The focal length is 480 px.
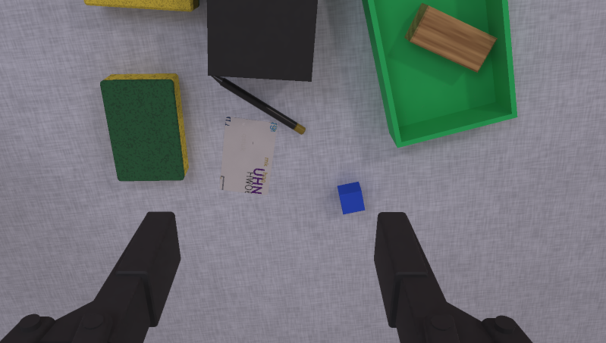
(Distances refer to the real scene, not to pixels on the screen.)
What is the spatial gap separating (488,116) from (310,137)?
0.583ft

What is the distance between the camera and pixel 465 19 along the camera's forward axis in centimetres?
46.1

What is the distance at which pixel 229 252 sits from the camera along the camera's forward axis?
1.865 ft

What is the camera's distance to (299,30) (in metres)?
0.385

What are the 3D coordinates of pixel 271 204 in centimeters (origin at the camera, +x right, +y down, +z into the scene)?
(-3.5, 3.8, 54.3)

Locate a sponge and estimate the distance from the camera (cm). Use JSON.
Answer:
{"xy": [146, 126], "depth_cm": 46.9}

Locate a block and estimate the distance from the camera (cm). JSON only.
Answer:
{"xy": [450, 38], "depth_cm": 44.2}

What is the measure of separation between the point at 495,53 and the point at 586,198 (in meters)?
0.218

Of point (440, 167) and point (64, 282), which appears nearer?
point (440, 167)

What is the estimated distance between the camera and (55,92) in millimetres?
482

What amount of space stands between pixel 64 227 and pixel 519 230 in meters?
0.528

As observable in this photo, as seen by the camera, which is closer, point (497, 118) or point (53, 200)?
point (497, 118)

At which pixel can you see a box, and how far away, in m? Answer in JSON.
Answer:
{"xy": [262, 35], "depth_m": 0.385}

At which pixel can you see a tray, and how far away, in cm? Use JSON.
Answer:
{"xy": [434, 79], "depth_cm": 48.4}

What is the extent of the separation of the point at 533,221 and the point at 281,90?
0.330m

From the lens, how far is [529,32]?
18.53 inches

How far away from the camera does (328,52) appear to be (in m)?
0.473

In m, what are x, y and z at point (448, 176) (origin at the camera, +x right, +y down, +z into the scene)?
(0.161, 0.006, 0.534)

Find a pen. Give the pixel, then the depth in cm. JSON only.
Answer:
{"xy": [260, 104], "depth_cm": 48.5}

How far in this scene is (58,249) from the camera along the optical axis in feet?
1.838

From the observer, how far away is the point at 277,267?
0.579 m
